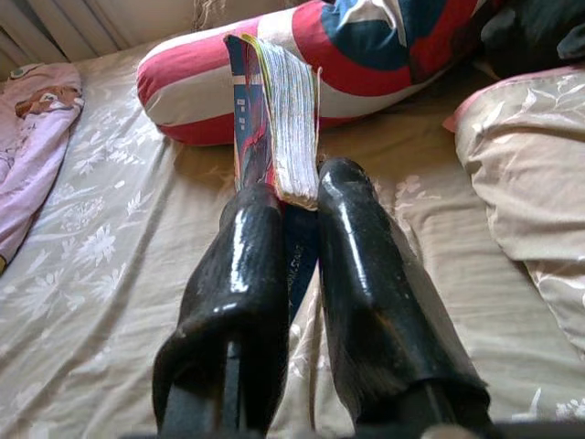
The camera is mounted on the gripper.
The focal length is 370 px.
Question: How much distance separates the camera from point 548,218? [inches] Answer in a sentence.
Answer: Looking through the camera, point 548,218 is about 14.3in away.

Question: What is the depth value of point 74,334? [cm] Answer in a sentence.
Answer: Looking through the camera, point 74,334 is about 51.9cm away.

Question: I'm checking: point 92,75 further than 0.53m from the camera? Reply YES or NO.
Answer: YES

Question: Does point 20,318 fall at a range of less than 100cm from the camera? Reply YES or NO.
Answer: YES

